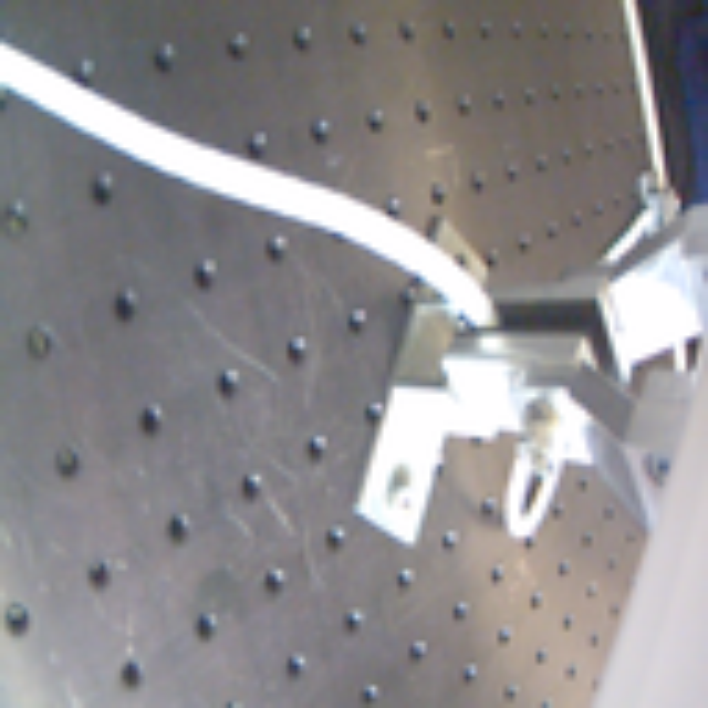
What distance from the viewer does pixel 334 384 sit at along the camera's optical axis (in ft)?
0.642

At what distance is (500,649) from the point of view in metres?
0.249

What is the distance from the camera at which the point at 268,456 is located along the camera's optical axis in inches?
7.10

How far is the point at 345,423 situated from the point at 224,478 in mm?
47

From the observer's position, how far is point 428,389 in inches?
7.74

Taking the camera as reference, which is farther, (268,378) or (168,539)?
(268,378)

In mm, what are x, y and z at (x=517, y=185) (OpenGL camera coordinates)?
(78, 58, -257)

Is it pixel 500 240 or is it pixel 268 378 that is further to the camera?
pixel 500 240

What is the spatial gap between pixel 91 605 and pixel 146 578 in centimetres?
1.7

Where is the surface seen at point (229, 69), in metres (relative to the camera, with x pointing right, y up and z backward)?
(-0.038, 0.067, -0.172)

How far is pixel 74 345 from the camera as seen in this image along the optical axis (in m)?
0.145

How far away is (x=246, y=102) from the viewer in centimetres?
17.6

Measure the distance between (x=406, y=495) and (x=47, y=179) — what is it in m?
0.145

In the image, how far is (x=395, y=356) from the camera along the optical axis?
211 millimetres

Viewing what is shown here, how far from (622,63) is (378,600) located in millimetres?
293

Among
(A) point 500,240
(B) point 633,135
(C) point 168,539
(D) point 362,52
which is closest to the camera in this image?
(C) point 168,539

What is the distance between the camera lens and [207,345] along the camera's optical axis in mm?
168

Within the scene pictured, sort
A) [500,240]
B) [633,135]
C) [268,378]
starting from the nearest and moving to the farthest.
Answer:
[268,378] < [500,240] < [633,135]

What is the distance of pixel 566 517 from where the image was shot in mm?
281

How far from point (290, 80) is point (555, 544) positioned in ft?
0.683

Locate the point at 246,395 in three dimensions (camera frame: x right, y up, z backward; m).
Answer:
(-0.032, -0.010, -0.176)

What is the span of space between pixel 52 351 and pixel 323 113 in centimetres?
10.7

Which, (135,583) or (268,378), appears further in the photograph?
(268,378)
